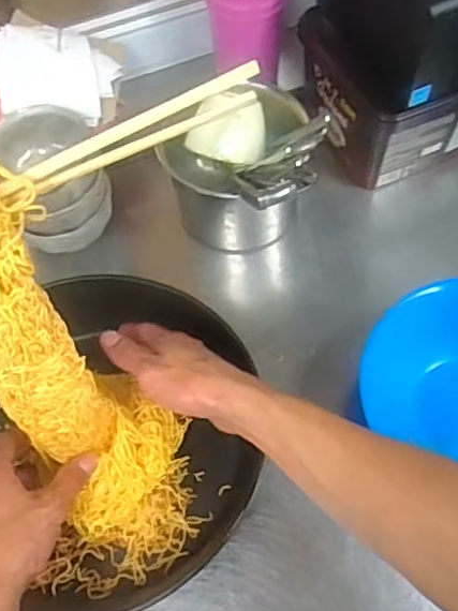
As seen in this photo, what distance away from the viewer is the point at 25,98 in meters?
0.650

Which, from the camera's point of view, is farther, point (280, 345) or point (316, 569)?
point (280, 345)

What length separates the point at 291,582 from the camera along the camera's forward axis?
0.520m

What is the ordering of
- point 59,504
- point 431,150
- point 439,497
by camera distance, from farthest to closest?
point 431,150, point 59,504, point 439,497

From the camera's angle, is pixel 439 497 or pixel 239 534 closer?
pixel 439 497

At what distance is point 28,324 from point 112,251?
387mm

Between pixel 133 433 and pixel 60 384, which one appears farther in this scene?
pixel 133 433

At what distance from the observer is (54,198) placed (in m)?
0.599

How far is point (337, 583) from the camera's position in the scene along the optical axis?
0.518 meters

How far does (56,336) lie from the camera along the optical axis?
1.290 feet

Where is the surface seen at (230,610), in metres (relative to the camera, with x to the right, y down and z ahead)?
(0.001, 0.257, 0.512)

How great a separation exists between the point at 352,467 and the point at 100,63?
1.668 ft

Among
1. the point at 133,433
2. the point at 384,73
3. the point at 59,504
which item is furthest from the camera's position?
the point at 384,73

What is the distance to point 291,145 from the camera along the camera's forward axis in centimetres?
61.5

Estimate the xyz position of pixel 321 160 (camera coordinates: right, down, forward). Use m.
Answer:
(0.117, -0.182, 0.788)

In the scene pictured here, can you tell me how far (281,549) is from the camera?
20.88 inches

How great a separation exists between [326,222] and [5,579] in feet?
1.625

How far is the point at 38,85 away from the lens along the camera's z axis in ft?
2.139

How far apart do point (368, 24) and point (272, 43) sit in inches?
5.14

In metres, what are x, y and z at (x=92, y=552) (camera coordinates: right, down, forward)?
(-0.116, 0.213, 0.531)

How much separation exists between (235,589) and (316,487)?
0.176m

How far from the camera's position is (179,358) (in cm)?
46.4
